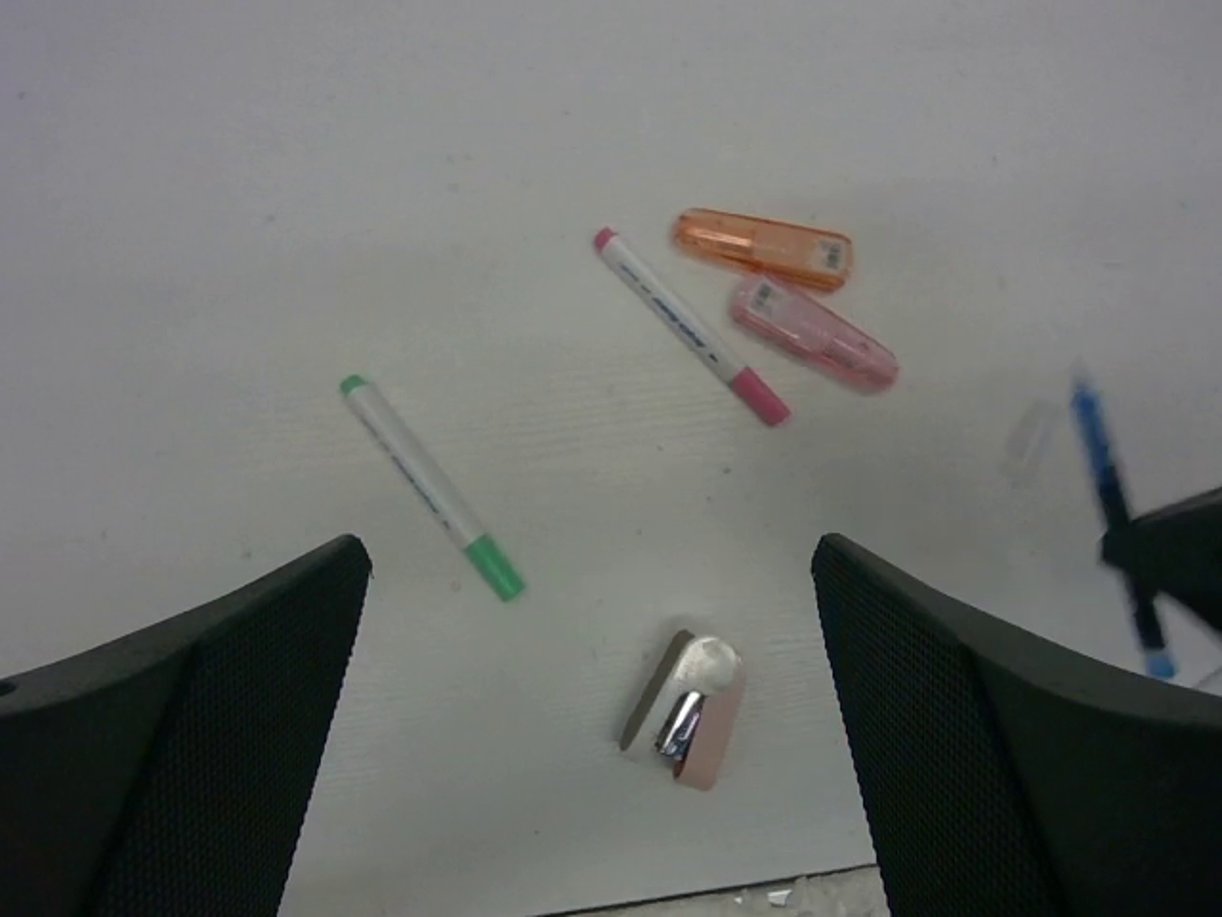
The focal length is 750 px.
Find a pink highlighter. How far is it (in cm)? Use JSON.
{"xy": [783, 314], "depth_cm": 34.5}
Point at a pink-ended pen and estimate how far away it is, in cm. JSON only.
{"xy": [613, 249], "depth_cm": 34.6}
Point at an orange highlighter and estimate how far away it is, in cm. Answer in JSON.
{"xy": [795, 253], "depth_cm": 34.7}
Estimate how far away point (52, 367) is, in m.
0.33
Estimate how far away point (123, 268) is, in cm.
33.4
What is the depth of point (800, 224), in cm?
36.3
